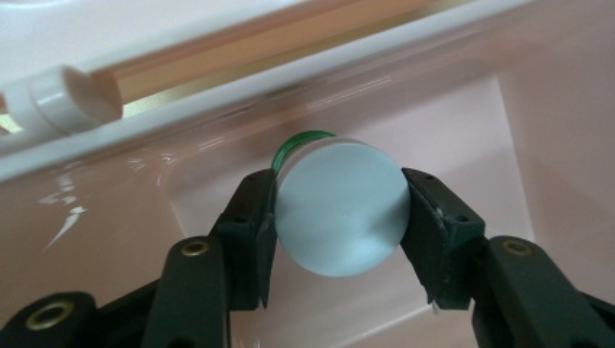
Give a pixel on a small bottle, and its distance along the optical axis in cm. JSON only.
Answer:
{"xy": [341, 210], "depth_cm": 8.3}

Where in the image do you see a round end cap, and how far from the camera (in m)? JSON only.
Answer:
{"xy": [61, 102], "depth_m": 0.041}

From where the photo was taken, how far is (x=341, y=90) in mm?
172

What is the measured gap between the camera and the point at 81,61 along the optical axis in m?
0.150

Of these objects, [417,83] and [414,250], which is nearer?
[414,250]

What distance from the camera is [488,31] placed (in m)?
0.177

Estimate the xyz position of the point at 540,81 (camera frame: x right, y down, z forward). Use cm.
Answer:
(12.4, -4.9, 16.7)

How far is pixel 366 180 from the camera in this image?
0.275 ft

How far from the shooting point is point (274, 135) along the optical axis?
0.562 ft

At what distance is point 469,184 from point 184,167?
0.549 ft

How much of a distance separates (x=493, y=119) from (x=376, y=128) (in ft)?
0.244

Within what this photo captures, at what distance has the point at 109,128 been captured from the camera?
0.045m

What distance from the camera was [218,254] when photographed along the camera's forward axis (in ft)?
0.218

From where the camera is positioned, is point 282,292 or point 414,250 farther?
point 282,292

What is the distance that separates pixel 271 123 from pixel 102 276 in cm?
12.4

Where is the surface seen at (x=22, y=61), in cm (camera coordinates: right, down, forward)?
(-13.4, -5.3, 14.7)

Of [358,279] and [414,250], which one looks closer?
[414,250]

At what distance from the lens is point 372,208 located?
0.278 ft

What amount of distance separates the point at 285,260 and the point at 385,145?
3.48 inches
